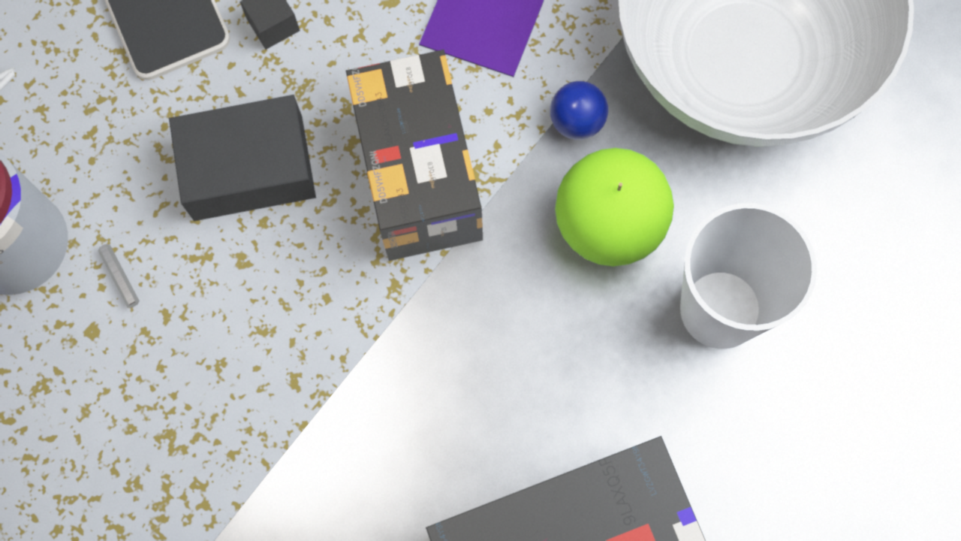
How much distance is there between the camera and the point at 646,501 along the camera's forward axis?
0.790 meters

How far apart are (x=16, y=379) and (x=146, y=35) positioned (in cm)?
25.8

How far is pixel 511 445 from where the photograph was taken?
2.828 ft

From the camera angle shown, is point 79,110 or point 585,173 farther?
point 79,110

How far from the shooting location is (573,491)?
0.793m

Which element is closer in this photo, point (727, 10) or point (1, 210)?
point (1, 210)

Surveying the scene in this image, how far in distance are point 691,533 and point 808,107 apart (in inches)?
12.37

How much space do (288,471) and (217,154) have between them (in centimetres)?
21.6

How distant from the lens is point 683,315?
2.841 ft

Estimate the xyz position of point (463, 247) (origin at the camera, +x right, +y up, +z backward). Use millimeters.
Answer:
(-12, 16, -899)

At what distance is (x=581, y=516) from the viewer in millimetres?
789

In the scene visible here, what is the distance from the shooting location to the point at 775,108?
915mm

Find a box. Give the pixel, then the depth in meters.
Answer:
(416,155), 0.839 meters

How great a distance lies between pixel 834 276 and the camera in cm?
89.0

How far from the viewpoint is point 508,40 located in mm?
935

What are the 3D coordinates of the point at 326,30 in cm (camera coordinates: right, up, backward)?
(-11.1, 17.3, -94.2)

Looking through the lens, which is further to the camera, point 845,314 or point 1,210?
point 845,314

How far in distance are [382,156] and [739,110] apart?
0.853 feet
